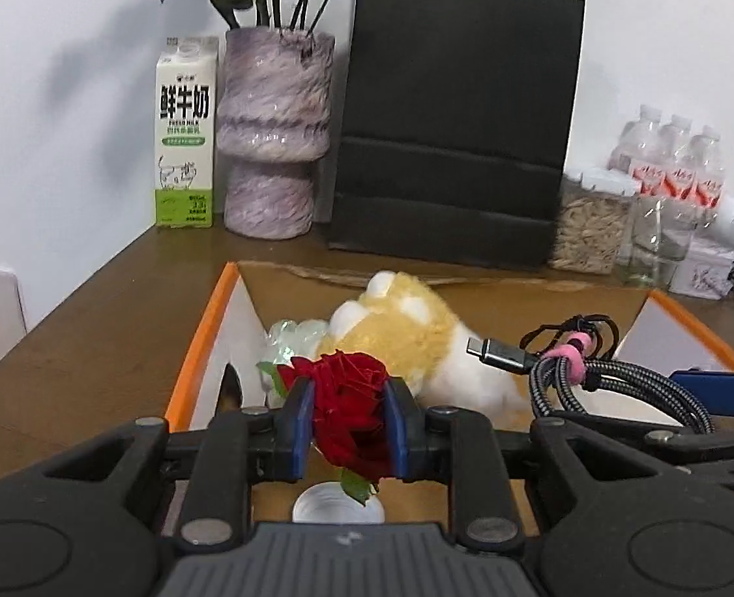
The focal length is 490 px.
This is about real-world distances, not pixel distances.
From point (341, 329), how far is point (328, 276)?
9.7 cm

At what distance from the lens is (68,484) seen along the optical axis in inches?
2.50

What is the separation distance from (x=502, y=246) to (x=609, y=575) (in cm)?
52.8

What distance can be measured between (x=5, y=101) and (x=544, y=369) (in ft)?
2.78

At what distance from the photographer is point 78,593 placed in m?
0.04

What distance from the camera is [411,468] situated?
3.82 inches

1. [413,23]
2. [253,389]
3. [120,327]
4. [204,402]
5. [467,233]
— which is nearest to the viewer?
[204,402]

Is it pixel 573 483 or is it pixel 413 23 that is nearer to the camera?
pixel 573 483

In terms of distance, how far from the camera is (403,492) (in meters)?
0.24

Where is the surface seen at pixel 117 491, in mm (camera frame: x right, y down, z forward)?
(-39, 32, 66)

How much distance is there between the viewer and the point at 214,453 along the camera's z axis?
0.266ft

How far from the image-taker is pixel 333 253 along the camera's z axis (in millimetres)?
550

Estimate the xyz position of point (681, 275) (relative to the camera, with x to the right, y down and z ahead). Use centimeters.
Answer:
(41.6, -2.5, 54.8)

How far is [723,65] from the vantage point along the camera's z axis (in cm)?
53.6

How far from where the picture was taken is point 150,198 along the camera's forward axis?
0.66m

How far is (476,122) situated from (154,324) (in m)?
0.39

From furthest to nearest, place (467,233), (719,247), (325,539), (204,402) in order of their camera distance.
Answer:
(719,247)
(467,233)
(204,402)
(325,539)

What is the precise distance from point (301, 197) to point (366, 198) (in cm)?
8.2

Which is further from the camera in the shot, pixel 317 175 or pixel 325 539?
pixel 317 175

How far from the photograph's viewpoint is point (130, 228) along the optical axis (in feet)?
2.23

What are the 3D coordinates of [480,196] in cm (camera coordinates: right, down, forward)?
(12.9, -11.4, 53.2)

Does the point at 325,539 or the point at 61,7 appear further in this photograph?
the point at 61,7

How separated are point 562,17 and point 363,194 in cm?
30.5
